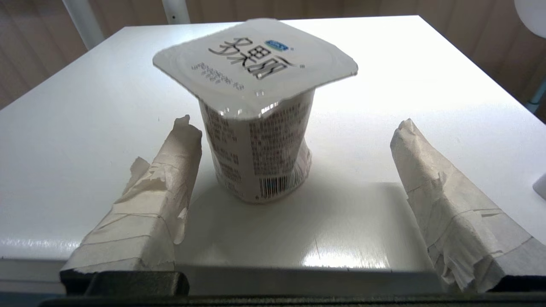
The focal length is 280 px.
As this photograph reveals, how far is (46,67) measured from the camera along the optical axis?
73.1 centimetres

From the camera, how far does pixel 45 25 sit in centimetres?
65.7

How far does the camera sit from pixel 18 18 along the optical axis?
0.652m

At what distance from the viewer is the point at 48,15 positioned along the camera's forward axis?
2.105ft

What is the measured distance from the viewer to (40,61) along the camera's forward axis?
723 millimetres
